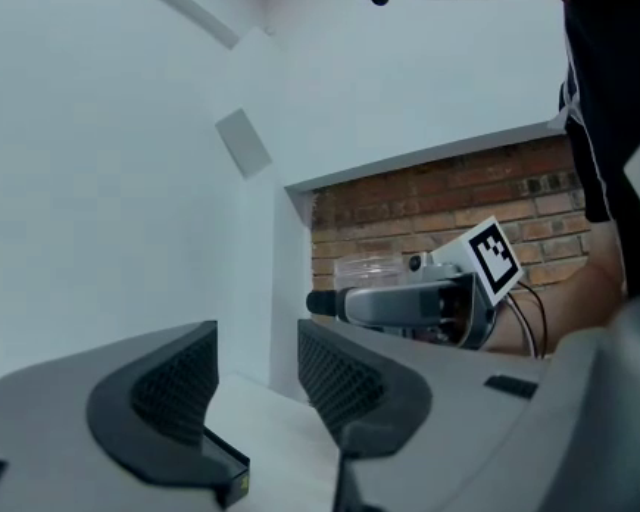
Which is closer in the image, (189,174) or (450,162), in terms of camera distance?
(189,174)

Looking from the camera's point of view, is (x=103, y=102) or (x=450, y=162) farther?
(x=450, y=162)

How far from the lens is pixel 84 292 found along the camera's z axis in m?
0.324

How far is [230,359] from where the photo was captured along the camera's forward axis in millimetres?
697

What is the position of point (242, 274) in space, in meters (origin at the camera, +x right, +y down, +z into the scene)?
(-0.258, 0.067, 0.718)

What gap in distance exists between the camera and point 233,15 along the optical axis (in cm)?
60.5

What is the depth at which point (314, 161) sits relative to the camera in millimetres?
676

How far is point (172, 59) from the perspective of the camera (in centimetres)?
45.5

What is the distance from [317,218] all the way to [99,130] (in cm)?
75.7

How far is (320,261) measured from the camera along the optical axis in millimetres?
825

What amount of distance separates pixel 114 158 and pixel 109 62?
307 millimetres

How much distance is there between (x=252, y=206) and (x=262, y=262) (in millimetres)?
201

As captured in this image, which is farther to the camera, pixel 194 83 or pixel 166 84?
pixel 194 83

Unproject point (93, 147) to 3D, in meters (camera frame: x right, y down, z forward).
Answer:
(-0.527, -0.246, 0.309)

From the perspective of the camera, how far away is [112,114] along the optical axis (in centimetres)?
33.2

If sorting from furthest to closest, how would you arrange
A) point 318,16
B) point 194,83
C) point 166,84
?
1. point 318,16
2. point 194,83
3. point 166,84

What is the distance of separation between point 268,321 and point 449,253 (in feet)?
1.880

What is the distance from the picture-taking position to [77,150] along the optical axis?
0.275m

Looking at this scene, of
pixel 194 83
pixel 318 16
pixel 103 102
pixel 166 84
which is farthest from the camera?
pixel 318 16

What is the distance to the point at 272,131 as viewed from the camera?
0.680 metres

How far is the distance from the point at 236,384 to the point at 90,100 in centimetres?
91.6

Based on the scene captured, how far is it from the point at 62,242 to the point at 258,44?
3.177 ft

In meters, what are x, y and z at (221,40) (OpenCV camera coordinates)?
(-0.375, -0.937, 0.623)
